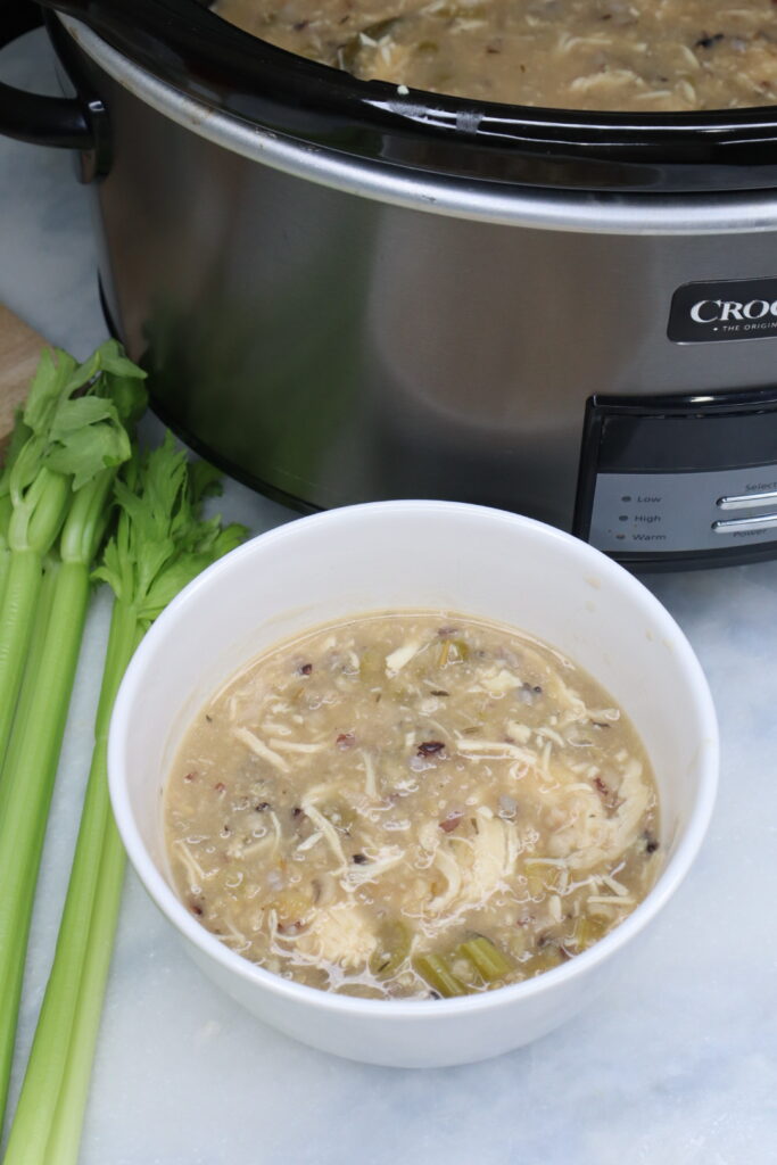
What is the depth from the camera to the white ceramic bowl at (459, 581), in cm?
74.8
